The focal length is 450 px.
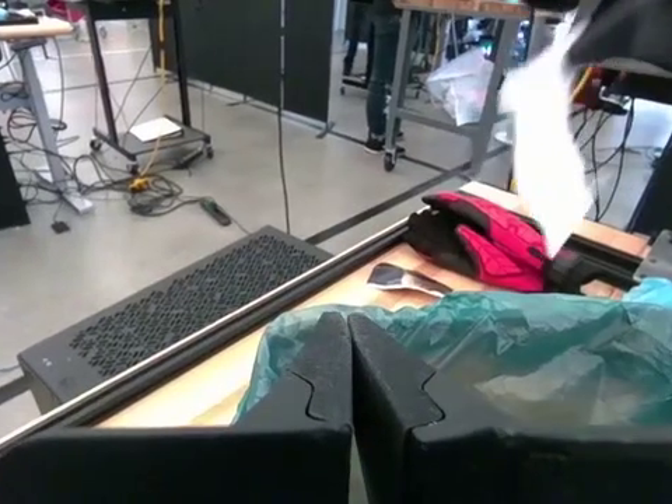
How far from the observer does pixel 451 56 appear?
2785 millimetres

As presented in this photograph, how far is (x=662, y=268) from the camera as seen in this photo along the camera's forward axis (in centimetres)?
63.7

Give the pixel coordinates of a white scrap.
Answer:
[548,133]

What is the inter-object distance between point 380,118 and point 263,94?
1117 millimetres

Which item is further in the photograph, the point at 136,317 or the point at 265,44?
the point at 265,44

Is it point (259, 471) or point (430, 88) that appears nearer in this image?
point (259, 471)

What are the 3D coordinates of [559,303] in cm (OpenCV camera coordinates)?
(9.6, 2.2, 20.1)

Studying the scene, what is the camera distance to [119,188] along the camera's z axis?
7.982 ft

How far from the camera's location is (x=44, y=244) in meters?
1.95

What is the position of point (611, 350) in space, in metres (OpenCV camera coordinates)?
(0.116, 0.042, 0.197)

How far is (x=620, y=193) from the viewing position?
2.55 metres

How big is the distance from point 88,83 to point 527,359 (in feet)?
13.86

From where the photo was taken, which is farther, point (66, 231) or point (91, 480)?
point (66, 231)

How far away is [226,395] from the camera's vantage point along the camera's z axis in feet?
1.42

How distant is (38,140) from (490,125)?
2.37 m

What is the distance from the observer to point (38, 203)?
224.7 cm

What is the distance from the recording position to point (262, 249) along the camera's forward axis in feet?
3.33

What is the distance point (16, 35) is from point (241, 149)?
4.884 ft
